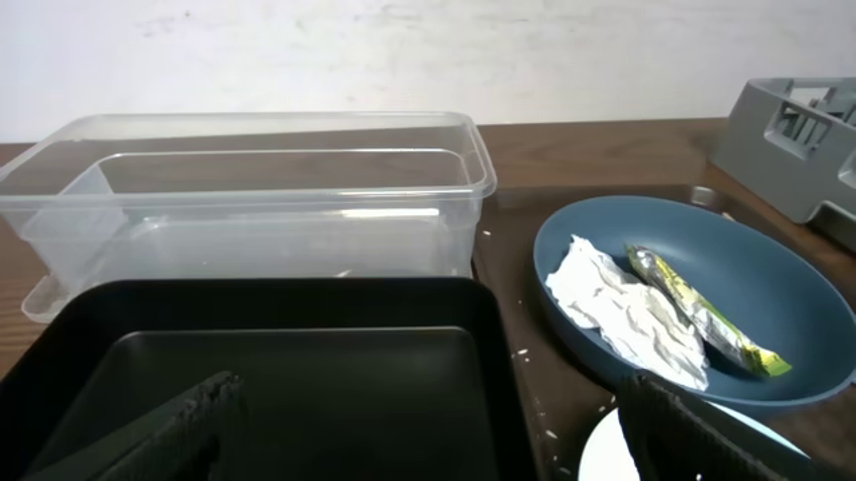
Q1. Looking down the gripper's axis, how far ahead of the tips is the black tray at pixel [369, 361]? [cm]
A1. Roughly 15.2 centimeters.

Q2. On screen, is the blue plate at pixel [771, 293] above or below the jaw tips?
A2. The blue plate at pixel [771, 293] appears above the jaw tips in the photo.

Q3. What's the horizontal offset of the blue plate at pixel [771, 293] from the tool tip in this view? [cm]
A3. Best guess: 25.2 centimeters right.

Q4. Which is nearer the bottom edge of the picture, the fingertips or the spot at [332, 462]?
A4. The spot at [332, 462] is nearer the bottom of the picture than the fingertips.

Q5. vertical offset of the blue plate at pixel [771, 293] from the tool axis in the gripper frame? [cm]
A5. It's 10.4 centimeters down in the gripper's frame.

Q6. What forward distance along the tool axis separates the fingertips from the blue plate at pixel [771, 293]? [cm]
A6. Close to 20.0 centimeters.

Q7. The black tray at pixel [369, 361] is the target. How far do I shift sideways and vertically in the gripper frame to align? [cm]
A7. Move 4.1 centimeters left and 12.6 centimeters down.

